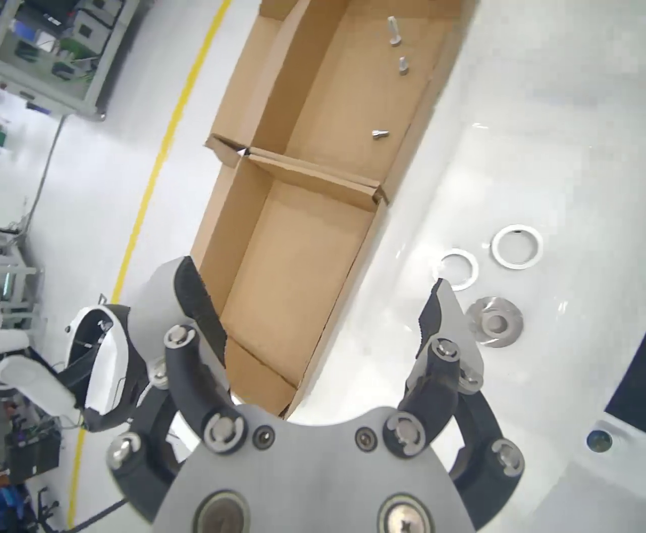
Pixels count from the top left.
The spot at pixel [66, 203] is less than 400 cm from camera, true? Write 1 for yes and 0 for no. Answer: 1
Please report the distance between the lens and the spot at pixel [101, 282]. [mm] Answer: Approximately 2003 mm.
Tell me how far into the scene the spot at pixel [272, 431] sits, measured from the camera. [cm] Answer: Approximately 6.2 cm.
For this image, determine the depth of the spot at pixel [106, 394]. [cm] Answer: Approximately 125.5 cm.
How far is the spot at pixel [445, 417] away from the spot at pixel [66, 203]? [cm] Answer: Approximately 362.8 cm.
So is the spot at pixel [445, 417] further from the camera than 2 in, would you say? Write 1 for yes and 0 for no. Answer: 1
